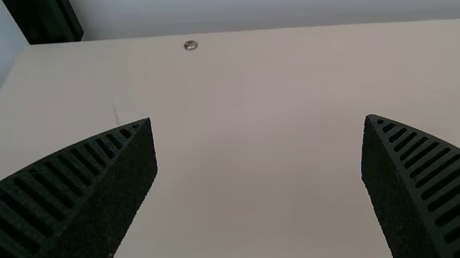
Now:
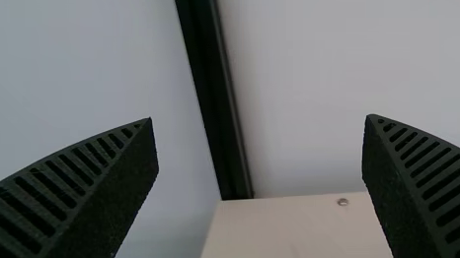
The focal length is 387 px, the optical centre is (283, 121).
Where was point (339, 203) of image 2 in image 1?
[186, 47]
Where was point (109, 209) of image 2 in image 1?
on the gripper
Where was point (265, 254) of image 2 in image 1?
[75, 117]
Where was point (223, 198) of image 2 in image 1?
[30, 41]
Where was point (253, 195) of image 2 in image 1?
[79, 36]
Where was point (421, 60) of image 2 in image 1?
out of view
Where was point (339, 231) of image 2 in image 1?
[180, 85]
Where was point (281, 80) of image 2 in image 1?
out of view
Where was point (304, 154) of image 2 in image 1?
out of view
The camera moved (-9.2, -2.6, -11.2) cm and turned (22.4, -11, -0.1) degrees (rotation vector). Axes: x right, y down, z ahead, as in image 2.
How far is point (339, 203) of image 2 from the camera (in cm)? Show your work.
In image 1: (186, 47)
Lens distortion: small
Corrected for the turn = (186, 47) rotated by (-22.4, 11, 0.1) degrees = (263, 201)
Shift in x = 263 - 339 = -76 px
Pixels from centre = 263 - 283 = -20 px
Depth = (focal length * move right - pixels from centre * move ahead) / shift = (387 * (-9.2) - (-20) * (-11.2)) / (-76) = (-3560.4 - 224) / (-76) = -3784.4 / (-76) = 49.8 cm
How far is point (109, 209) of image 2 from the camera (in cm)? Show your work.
In image 1: it moves with the camera, so can't triangulate
Estimated depth: about 10.4 cm
